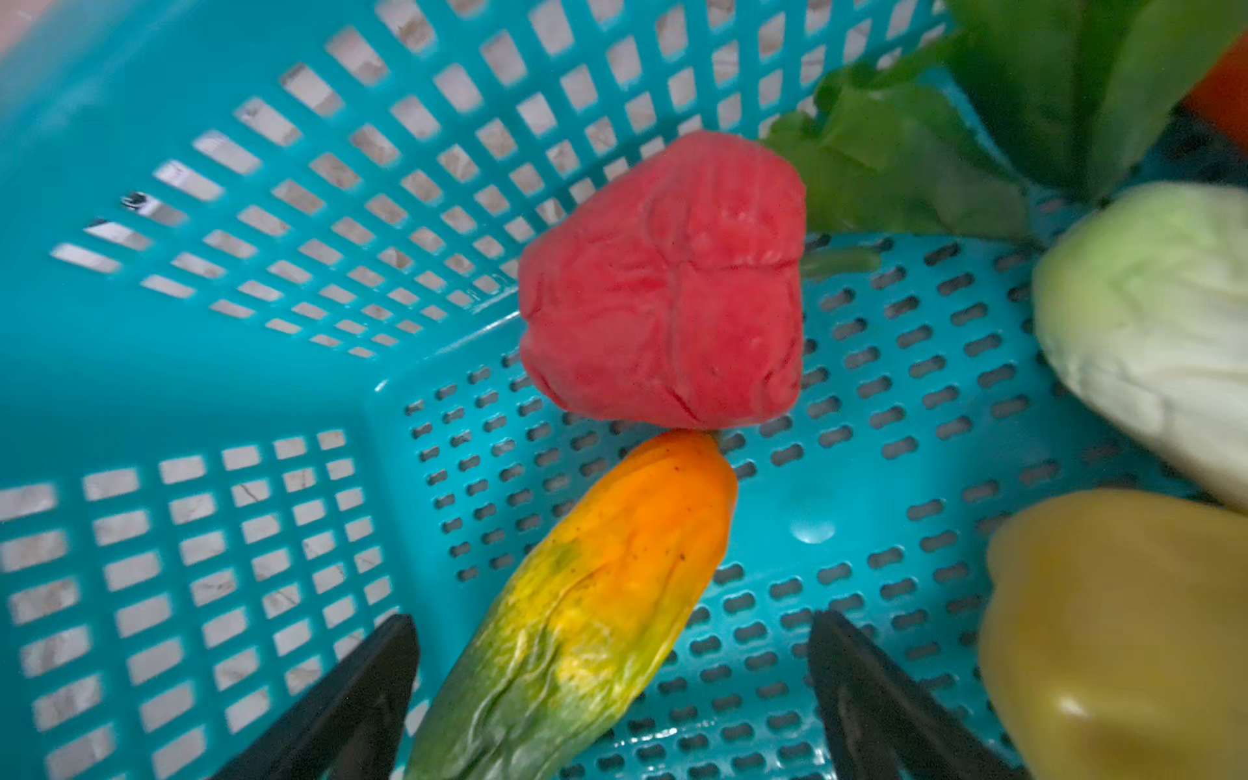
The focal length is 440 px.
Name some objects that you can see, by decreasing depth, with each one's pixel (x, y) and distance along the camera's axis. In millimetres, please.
- teal plastic basket: [266, 398], 140 mm
- green leafy vegetable: [889, 153], 110 mm
- yellow bell pepper: [593, 612], 102 mm
- red bell pepper: [671, 296], 94 mm
- green leafy vegetable: [1075, 93], 90 mm

